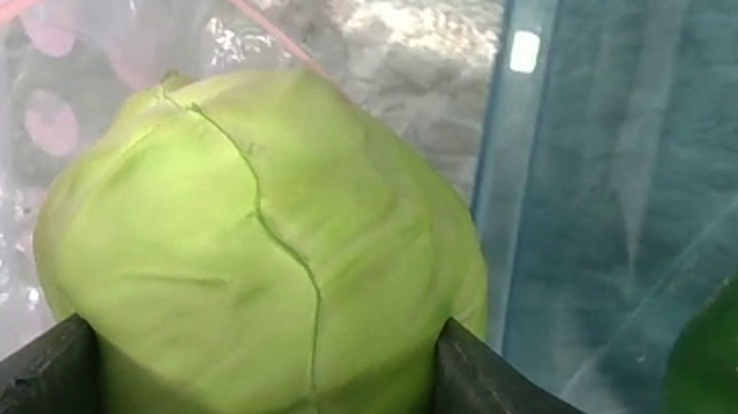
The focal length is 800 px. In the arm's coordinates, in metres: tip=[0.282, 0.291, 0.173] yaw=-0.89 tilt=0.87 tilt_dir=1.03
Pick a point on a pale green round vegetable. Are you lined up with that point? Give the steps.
Pale green round vegetable: at (264, 257)
Going straight down, the gripper lands at: (261, 333)
Error right in the image ≈ 0.011 m
Error up in the image ≈ 0.017 m
Image right, in the arm's axes = (cos(yaw), sin(yaw)) = (cos(-0.89), sin(-0.89)) = (0.629, -0.777)
Image up, in the arm's axes = (-sin(yaw), cos(yaw)) = (0.777, 0.629)
Move = error right * image right + error up * image up = 0.011 * (0.629, -0.777) + 0.017 * (0.777, 0.629) = (0.020, 0.002) m
Goal = tip + move = (0.282, 0.291) + (0.020, 0.002) = (0.302, 0.293) m
Distance to move = sqrt(0.020^2 + 0.002^2) = 0.02010 m
Lined up (within 0.02 m)? 0.02010 >= 0.02, so no
